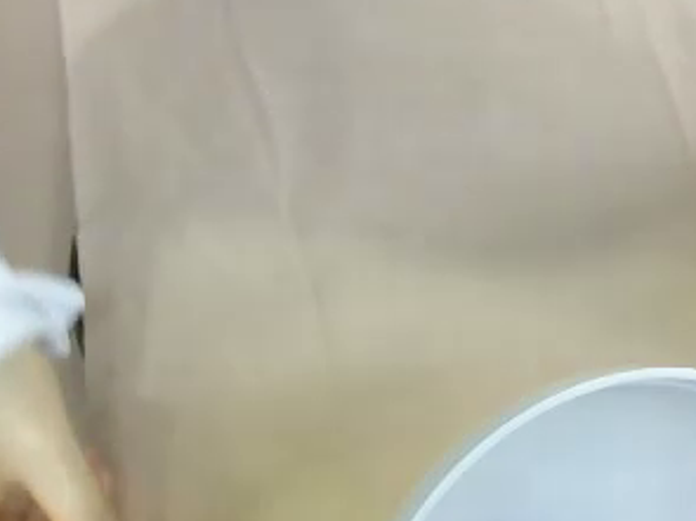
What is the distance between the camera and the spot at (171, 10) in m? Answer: 0.446 m
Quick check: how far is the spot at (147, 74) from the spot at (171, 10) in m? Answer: 0.039 m
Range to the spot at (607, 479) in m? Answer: 0.163 m
